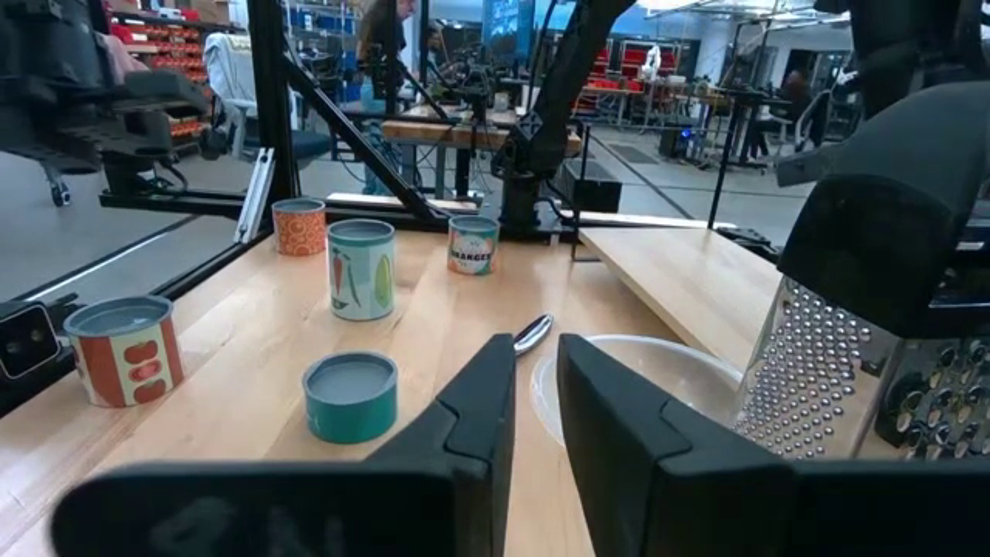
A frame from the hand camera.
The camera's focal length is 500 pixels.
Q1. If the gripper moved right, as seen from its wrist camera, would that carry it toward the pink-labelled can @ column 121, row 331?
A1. no

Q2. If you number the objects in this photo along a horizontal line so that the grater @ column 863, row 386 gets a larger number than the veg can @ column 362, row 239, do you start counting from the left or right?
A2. left

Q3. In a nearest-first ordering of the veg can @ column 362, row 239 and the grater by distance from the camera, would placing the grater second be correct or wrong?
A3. wrong

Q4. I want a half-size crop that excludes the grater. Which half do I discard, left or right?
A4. right

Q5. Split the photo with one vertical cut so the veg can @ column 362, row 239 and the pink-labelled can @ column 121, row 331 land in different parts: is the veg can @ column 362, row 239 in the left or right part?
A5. right

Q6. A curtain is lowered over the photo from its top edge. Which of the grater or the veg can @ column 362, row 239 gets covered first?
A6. the veg can

